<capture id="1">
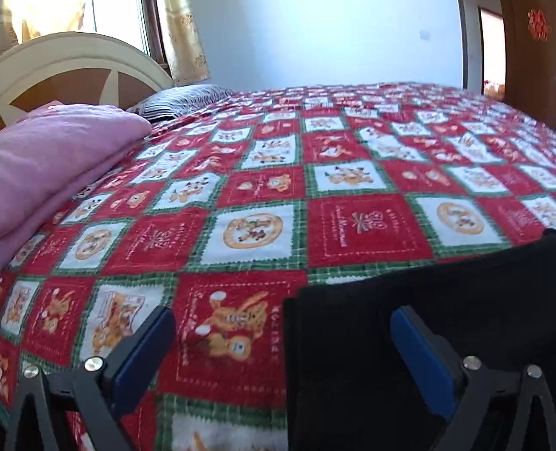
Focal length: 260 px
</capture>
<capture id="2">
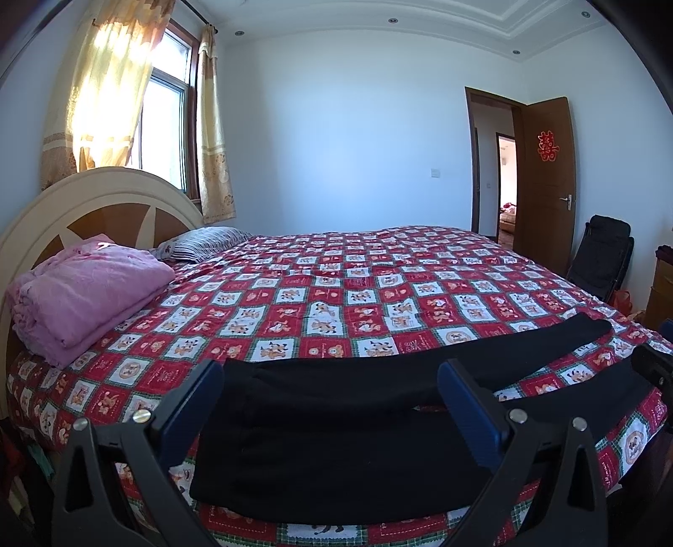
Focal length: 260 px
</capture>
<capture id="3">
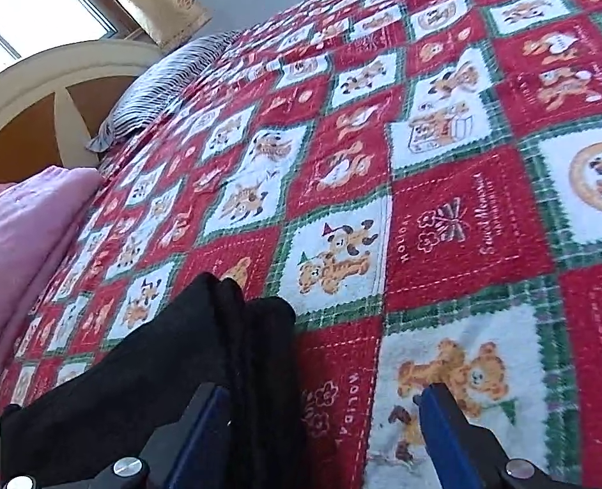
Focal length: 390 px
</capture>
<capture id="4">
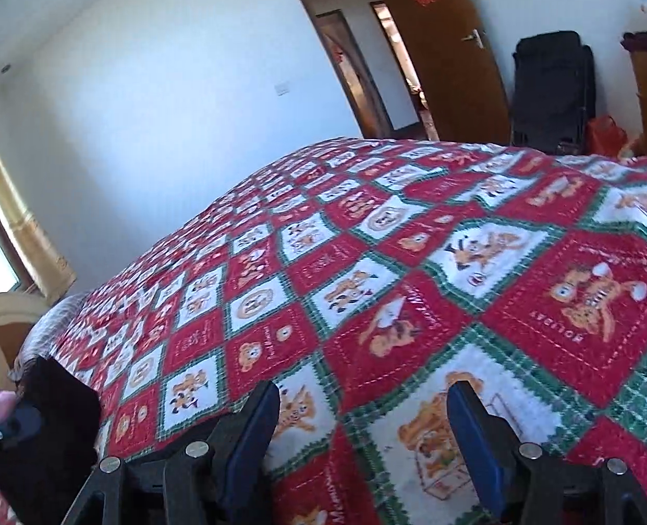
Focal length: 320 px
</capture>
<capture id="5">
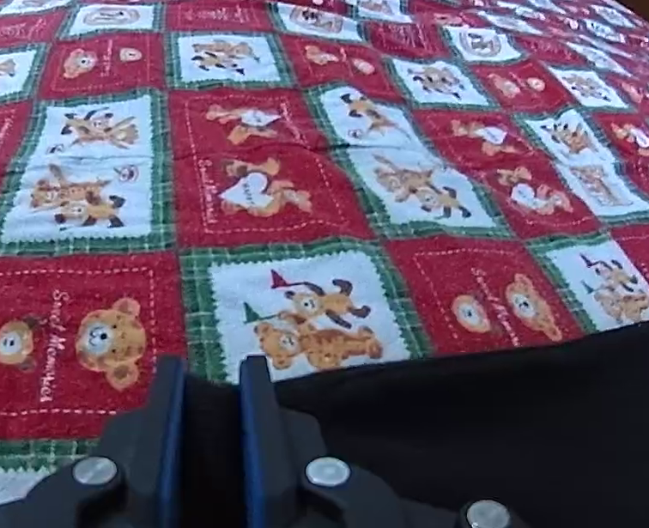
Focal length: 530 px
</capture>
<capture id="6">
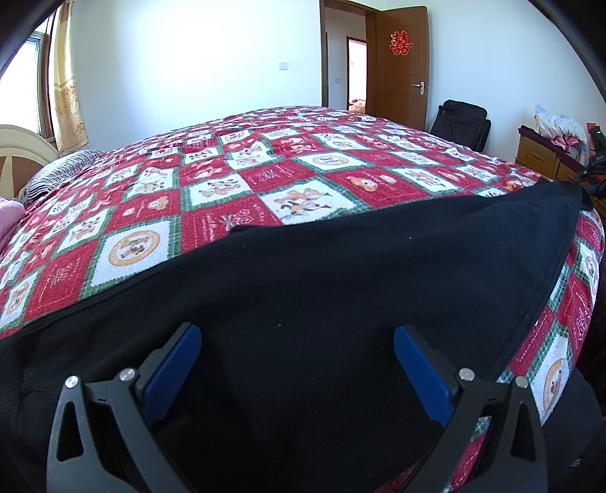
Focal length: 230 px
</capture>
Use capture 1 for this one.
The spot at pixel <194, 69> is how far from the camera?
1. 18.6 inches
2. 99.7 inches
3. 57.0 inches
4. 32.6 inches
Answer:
3
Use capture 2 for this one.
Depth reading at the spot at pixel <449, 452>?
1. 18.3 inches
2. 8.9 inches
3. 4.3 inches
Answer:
2
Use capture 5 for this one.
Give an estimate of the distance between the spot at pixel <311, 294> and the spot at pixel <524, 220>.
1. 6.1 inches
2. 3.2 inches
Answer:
1
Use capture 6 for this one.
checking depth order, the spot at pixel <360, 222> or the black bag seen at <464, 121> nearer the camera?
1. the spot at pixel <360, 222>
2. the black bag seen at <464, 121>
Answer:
1
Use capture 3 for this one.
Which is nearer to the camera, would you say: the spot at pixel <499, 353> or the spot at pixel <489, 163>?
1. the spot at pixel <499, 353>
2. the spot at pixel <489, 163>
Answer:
1
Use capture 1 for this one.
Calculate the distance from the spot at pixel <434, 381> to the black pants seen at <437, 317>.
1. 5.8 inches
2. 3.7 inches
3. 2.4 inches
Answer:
3
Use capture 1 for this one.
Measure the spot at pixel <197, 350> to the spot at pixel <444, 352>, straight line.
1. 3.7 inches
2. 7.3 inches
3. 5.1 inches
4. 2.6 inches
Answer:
3
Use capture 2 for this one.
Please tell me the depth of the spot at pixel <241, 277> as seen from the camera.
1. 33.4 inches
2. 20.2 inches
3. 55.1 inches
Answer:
1
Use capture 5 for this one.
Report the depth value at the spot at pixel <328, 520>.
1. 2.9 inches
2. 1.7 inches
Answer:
1
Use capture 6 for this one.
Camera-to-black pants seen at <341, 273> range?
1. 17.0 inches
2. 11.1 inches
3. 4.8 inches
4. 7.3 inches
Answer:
3
